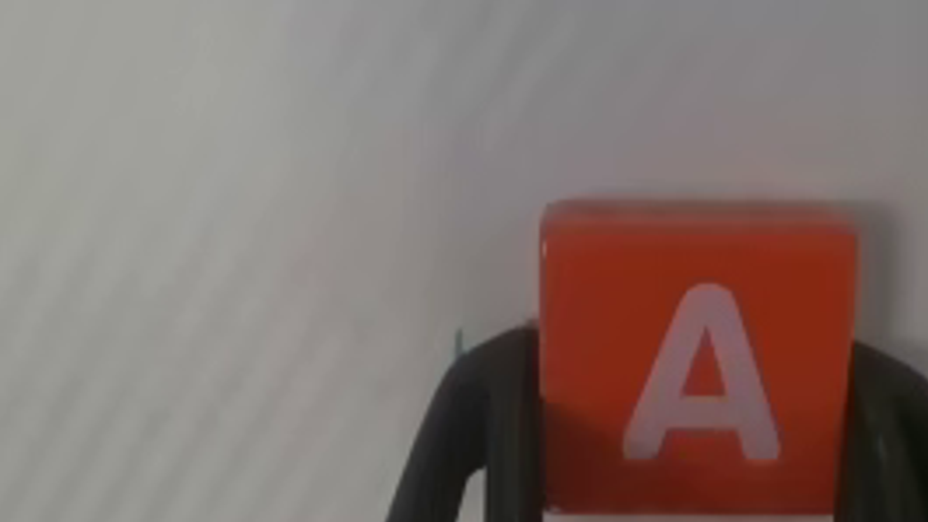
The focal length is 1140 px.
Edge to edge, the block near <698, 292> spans 3.0 centimeters.
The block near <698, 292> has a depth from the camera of 11.0 centimeters.
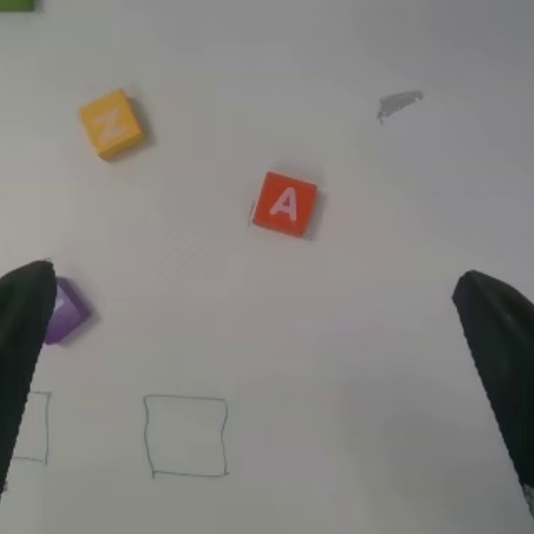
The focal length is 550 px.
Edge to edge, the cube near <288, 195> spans 3.0 centimeters.
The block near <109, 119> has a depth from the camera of 31.5 centimeters.
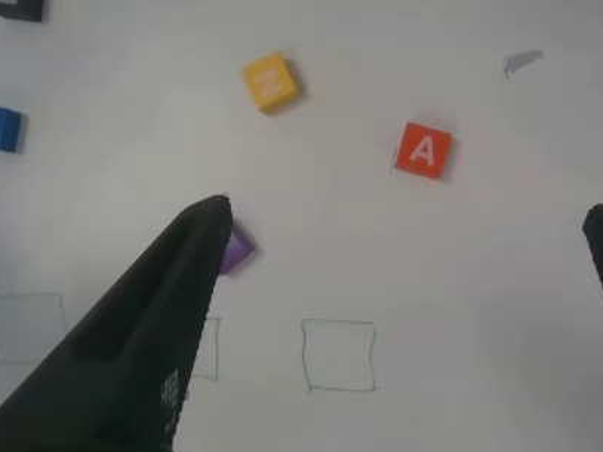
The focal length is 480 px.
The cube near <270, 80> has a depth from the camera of 31.8 centimeters.
